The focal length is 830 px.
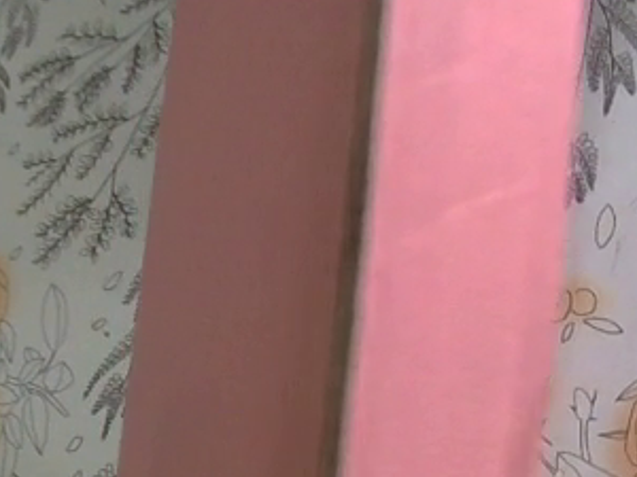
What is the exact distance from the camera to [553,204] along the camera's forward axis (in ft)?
0.216

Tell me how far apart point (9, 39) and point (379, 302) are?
263mm

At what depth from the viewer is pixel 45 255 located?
0.248m

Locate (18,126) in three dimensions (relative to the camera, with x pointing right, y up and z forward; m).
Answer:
(-0.098, 0.036, 0.272)

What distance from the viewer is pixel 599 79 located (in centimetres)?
22.3

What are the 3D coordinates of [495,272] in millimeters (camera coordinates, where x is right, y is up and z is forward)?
(13, -3, 64)

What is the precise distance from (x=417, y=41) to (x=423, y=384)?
2.6 cm

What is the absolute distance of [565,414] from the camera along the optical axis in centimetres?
18.9

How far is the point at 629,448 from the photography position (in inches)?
7.20

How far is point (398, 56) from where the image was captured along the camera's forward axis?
0.064 meters

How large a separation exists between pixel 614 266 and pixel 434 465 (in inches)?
6.06

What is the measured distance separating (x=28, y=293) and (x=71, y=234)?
2.2 cm

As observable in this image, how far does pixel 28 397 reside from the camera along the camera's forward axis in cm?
22.9

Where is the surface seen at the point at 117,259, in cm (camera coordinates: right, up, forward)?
(-5.9, -0.6, 24.0)

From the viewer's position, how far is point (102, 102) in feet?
0.872

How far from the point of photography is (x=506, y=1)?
0.218 feet

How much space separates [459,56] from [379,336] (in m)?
0.022

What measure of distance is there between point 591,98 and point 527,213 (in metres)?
0.168
